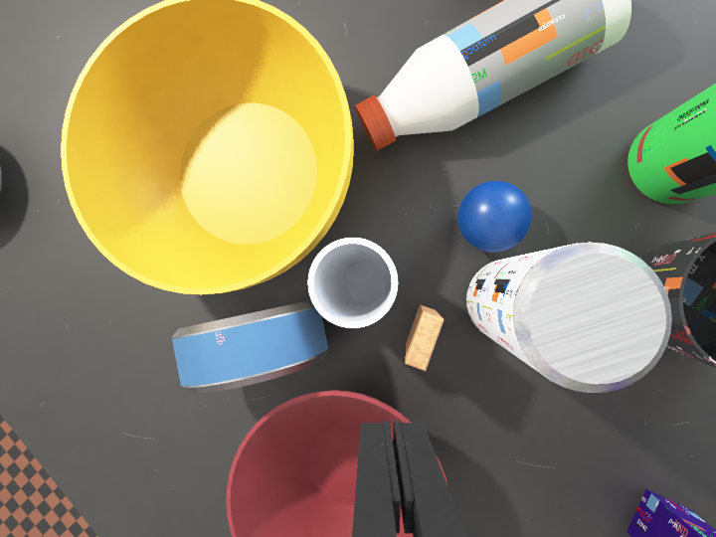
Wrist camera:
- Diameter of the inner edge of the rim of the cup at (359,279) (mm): 40 millimeters
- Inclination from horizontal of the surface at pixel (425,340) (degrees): 0°
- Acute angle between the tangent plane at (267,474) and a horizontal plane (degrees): 57°
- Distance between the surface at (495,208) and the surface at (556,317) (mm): 106 millimeters
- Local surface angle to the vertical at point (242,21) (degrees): 7°
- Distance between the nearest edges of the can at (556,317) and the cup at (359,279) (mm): 43 millimeters
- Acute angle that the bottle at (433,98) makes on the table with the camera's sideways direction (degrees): 27°
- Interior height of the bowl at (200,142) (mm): 68 millimeters
